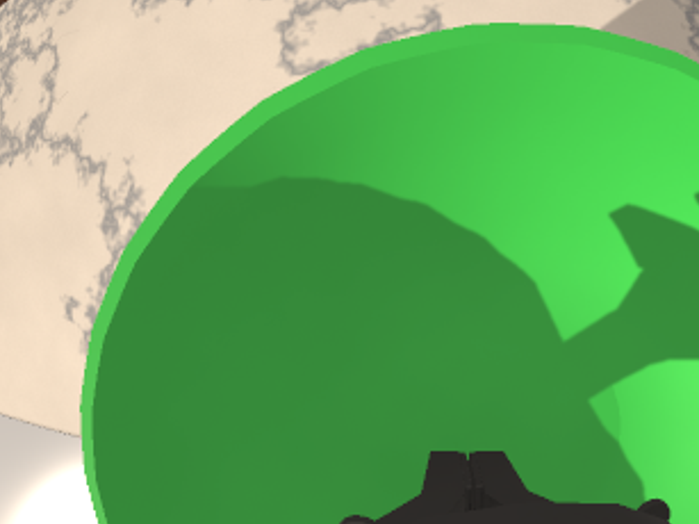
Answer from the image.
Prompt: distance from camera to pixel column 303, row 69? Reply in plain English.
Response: 11.2 cm, roughly.

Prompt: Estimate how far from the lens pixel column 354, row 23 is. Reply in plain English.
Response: It's 10.9 cm away.

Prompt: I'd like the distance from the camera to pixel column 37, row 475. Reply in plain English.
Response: Estimated at 14.3 cm.

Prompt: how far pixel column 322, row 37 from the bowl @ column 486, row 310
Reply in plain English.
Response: Roughly 8.8 cm in a straight line.

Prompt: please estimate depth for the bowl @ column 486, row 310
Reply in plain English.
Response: I'd estimate 10.0 cm.

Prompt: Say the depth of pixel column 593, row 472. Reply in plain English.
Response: About 9.6 cm from the camera.

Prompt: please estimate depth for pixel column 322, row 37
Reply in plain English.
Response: Around 11.1 cm.

